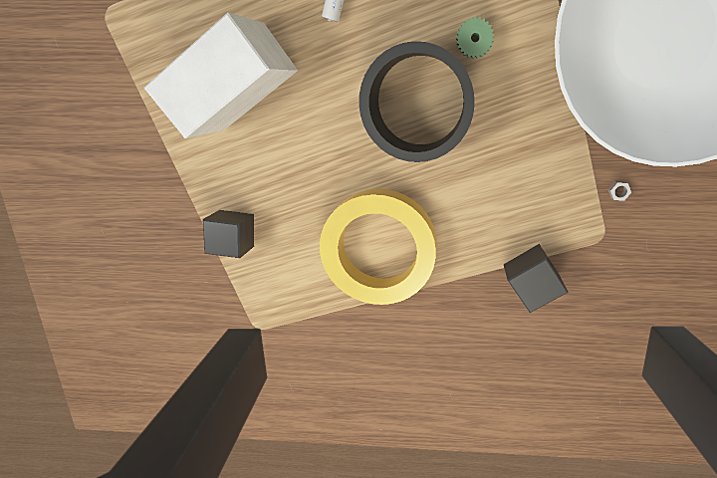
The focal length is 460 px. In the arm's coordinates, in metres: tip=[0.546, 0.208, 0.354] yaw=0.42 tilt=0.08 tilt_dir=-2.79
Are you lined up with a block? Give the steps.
Block: at (534, 278)
Going straight down, the gripper lands at: (456, 148)
Gap right in the image ≈ 0.072 m
Gap up in the image ≈ -0.109 m
Image right, in the arm's axes = (cos(yaw), sin(yaw)) = (cos(0.42), sin(0.42)) = (0.913, 0.408)
Image up, in the arm's axes = (-sin(yaw), cos(yaw)) = (-0.408, 0.913)
Move = gap right × image right + gap up × image up = 0.072 × (0.913, 0.408) + (-0.109) × (-0.408, 0.913) = (0.110, -0.070) m
Goal = tip + move = (0.546, 0.208) + (0.110, -0.070) = (0.656, 0.138) m
Distance to move = √(0.110² + (-0.070)²) = 0.130 m
Lined up (within 0.02 m)? 0.130 ≥ 0.02, so no
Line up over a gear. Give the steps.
Gear: at (477, 30)
Going straight down, the gripper lands at: (456, 148)
Gap right in the image ≈ 0.015 m
Gap up in the image ≈ 0.098 m
Image right, in the arm's axes = (cos(yaw), sin(yaw)) = (cos(0.42), sin(0.42)) = (0.913, 0.408)
Image up, in the arm's axes = (-sin(yaw), cos(yaw)) = (-0.408, 0.913)
Move = gap right × image right + gap up × image up = 0.015 × (0.913, 0.408) + 0.098 × (-0.408, 0.913) = (-0.026, 0.096) m
Goal = tip + move = (0.546, 0.208) + (-0.026, 0.096) = (0.520, 0.304) m
Distance to move = √((-0.026)² + 0.096²) = 0.099 m
Already lined up (within 0.02 m)? 0.099 ≥ 0.02, so no
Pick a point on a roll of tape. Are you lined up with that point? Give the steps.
Roll of tape: at (376, 119)
Going straight down, the gripper lands at: (456, 148)
Gap right in the image ≈ -0.068 m
Gap up in the image ≈ 0.028 m
Image right, in the arm's axes = (cos(yaw), sin(yaw)) = (cos(0.42), sin(0.42)) = (0.913, 0.408)
Image up, in the arm's axes = (-sin(yaw), cos(yaw)) = (-0.408, 0.913)
Move = gap right × image right + gap up × image up = -0.068 × (0.913, 0.408) + 0.028 × (-0.408, 0.913) = (-0.074, -0.002) m
Goal = tip + move = (0.546, 0.208) + (-0.074, -0.002) = (0.472, 0.206) m
Distance to move = √((-0.074)² + (-0.002)²) = 0.074 m
Lined up (within 0.02 m)? 0.074 ≥ 0.02, so no
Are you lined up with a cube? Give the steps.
Cube: at (228, 233)
Going straight down, the gripper lands at: (456, 148)
Gap right in the image ≈ -0.210 m
Gap up in the image ≈ -0.074 m
Image right, in the arm's axes = (cos(yaw), sin(yaw)) = (cos(0.42), sin(0.42)) = (0.913, 0.408)
Image up, in the arm's axes = (-sin(yaw), cos(yaw)) = (-0.408, 0.913)
Move = gap right × image right + gap up × image up = -0.210 × (0.913, 0.408) + (-0.074) × (-0.408, 0.913) = (-0.162, -0.153) m
Goal = tip + move = (0.546, 0.208) + (-0.162, -0.153) = (0.384, 0.055) m
Distance to move = √((-0.162)² + (-0.153)²) = 0.223 m
Lined up (within 0.02 m)? 0.223 ≥ 0.02, so no
